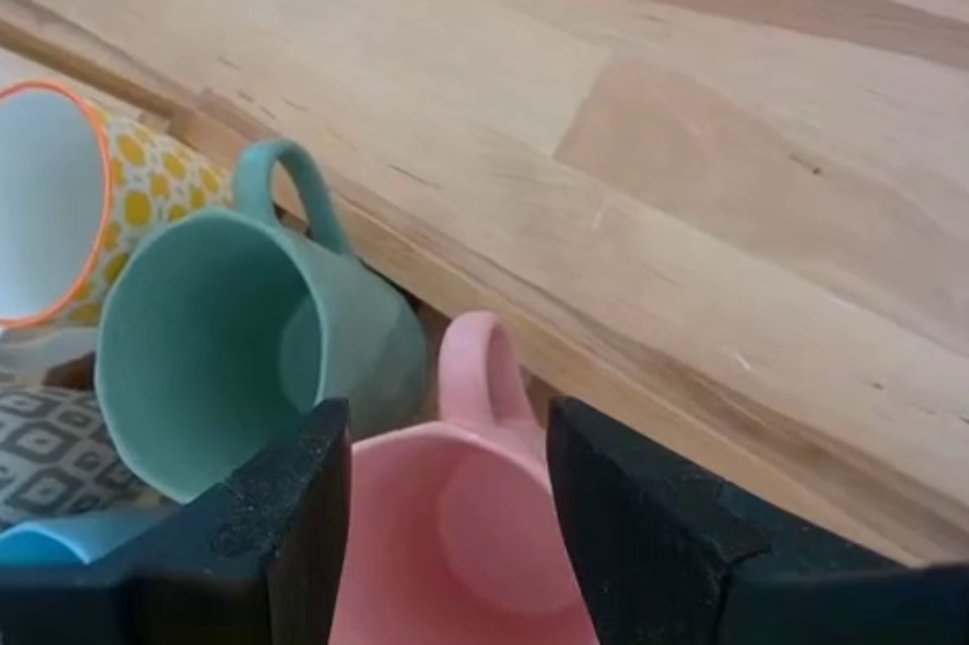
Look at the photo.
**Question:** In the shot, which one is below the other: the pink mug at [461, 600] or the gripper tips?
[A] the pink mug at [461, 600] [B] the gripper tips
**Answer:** [A] the pink mug at [461, 600]

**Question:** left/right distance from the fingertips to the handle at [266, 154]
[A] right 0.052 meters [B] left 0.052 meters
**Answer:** [B] left 0.052 meters

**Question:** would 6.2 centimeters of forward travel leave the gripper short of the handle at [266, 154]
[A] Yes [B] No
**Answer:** [A] Yes

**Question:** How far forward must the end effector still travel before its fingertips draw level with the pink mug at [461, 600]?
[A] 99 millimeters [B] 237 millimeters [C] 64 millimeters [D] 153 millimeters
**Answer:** [A] 99 millimeters

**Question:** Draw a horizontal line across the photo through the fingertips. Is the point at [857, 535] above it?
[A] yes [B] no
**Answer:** [B] no

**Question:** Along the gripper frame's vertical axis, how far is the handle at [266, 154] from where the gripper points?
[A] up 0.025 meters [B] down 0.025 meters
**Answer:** [A] up 0.025 meters

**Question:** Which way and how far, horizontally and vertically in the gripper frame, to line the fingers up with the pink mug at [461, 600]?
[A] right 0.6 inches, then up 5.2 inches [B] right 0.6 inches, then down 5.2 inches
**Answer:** [B] right 0.6 inches, then down 5.2 inches

